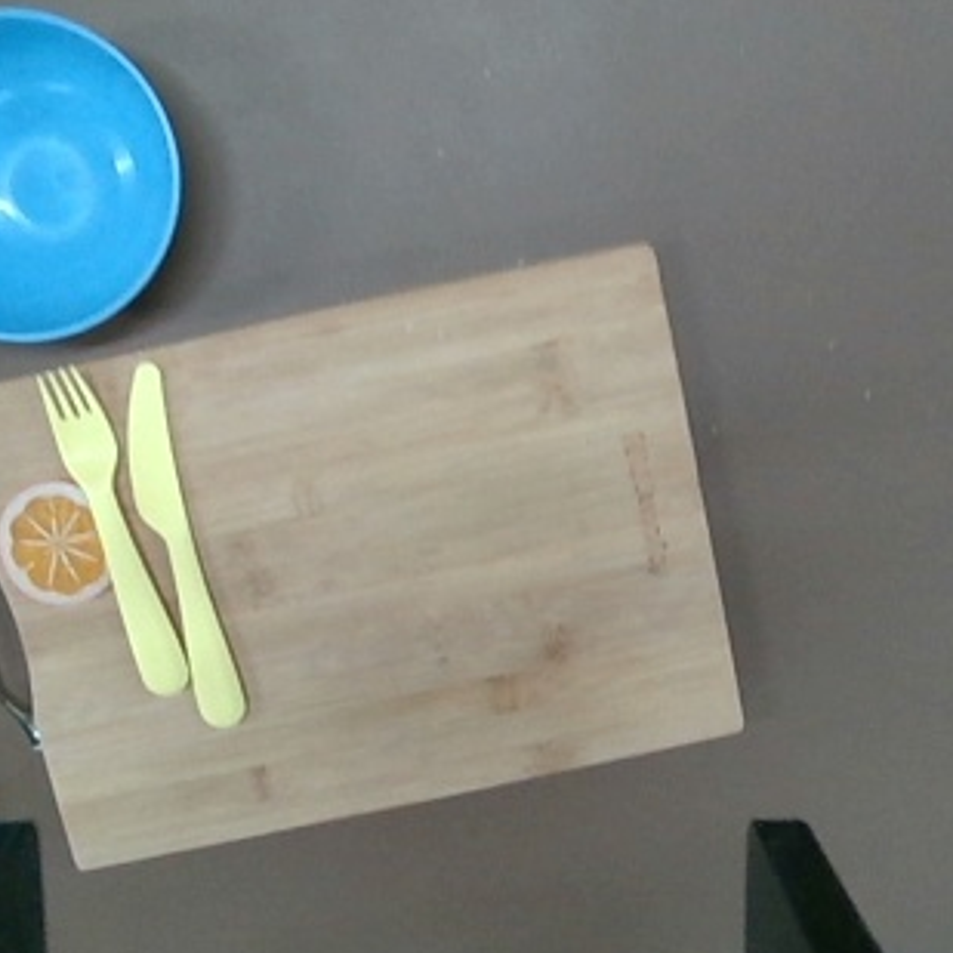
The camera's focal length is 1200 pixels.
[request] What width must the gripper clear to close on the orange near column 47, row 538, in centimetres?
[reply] About 4.6 cm.
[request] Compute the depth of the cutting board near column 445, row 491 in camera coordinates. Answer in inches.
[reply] It's roughly 21.7 in from the lens.
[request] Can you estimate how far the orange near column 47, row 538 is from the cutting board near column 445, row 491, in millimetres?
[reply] Approximately 183 mm.
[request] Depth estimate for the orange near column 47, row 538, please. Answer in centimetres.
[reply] The orange near column 47, row 538 sits about 54.5 cm away.
